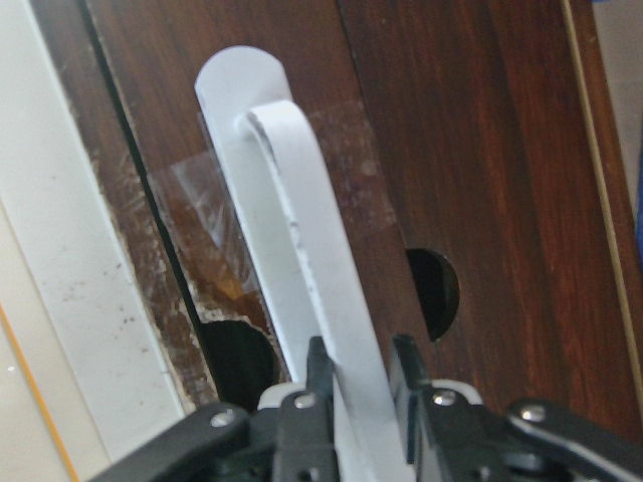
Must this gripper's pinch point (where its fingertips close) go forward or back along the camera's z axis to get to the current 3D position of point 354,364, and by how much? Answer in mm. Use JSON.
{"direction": "back", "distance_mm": 21}

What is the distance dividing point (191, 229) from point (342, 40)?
0.08 m

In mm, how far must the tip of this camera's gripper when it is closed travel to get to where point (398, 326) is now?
27

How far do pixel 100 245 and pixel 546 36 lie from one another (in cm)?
18.4

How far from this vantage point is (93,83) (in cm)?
14.2

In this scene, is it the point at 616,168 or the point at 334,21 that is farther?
the point at 616,168

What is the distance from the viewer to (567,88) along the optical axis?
0.632 feet

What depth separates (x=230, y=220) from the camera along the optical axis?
6.17 inches

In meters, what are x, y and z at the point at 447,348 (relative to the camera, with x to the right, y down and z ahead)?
(0.047, 0.044, 0.188)

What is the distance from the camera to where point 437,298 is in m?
0.18

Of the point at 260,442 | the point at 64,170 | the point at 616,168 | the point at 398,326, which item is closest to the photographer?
the point at 260,442

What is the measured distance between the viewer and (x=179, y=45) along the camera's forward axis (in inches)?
5.84

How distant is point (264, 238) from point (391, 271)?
0.170 feet

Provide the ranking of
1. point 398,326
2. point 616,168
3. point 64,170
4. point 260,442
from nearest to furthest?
point 260,442 → point 64,170 → point 398,326 → point 616,168

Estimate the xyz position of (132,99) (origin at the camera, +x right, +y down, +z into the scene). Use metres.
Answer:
(-0.061, -0.043, 0.146)

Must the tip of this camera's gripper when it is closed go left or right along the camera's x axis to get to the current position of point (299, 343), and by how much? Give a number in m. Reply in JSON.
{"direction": "left", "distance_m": 0.021}

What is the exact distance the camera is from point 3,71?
137 millimetres

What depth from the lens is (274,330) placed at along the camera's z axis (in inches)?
6.44

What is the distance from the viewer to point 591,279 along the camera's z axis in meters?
0.20

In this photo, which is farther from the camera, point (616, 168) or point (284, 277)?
point (616, 168)

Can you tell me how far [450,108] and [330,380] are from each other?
11.3cm

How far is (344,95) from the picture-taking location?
16.7cm

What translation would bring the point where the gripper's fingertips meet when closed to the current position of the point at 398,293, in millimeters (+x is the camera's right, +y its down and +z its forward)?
(15, -18, 20)

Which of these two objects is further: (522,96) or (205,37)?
(522,96)

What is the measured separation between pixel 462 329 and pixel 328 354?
76 mm

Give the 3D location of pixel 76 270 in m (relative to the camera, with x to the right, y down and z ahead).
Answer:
(-0.079, 0.010, 0.148)

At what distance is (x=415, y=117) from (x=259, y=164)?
0.06 metres
